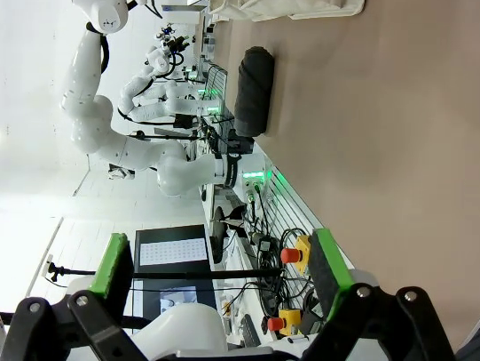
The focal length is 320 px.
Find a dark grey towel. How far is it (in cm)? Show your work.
Position in the image: (255, 89)
Edges: (249, 137), (259, 46)
Span in pixels = sqrt((259 - 249)^2 + (137 - 46)^2) = 92 px
Actual span ≈ 21.4 cm
Depth = focal length * actual span / span in pixels = 320 * 21.4 / 92 = 74.4 cm
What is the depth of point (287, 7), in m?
0.462
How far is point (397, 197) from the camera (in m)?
0.320
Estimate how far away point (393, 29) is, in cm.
32.3
